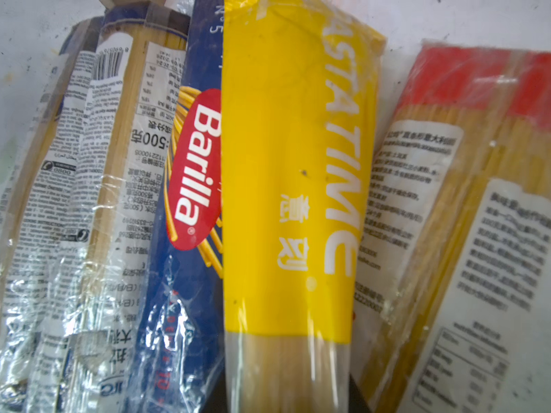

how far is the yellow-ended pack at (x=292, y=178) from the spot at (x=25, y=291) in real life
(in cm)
18.0

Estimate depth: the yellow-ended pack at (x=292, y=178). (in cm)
7.5

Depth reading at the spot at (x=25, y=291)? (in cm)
14.4

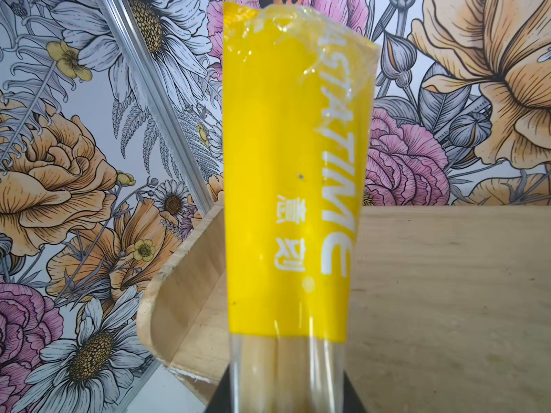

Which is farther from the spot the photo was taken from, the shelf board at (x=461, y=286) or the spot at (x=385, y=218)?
spot at (x=385, y=218)

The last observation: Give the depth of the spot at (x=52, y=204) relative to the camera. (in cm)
48.3

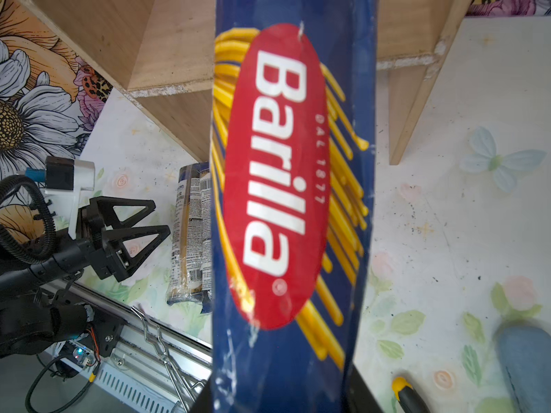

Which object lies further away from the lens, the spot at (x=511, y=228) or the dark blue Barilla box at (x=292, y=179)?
spot at (x=511, y=228)

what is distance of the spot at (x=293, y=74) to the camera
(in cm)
6.8

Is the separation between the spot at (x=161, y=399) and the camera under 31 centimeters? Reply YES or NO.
NO

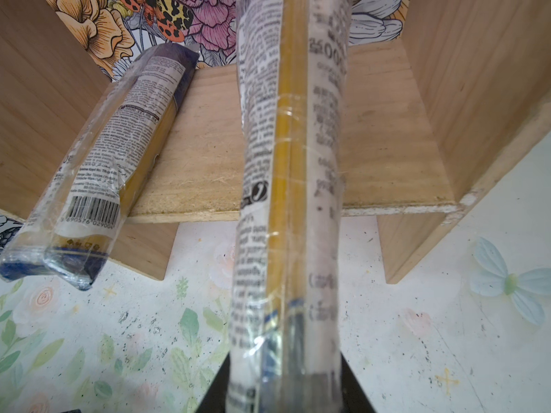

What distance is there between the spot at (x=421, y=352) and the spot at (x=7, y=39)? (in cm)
54.6

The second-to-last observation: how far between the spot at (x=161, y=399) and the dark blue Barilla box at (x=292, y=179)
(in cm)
52.1

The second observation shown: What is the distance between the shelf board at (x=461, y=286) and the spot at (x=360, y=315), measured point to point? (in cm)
8.0

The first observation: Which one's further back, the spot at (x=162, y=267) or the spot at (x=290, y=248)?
spot at (x=162, y=267)

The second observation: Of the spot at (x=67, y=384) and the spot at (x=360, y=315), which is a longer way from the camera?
spot at (x=67, y=384)

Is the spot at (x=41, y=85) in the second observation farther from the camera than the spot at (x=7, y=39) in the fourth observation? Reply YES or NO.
YES

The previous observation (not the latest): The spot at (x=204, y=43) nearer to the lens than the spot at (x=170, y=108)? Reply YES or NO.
YES

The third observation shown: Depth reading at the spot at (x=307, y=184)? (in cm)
6.2

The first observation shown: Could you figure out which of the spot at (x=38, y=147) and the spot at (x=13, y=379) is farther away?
spot at (x=38, y=147)

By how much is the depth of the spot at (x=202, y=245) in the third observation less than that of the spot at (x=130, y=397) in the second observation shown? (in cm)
19.8

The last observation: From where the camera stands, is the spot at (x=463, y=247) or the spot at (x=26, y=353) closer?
spot at (x=463, y=247)

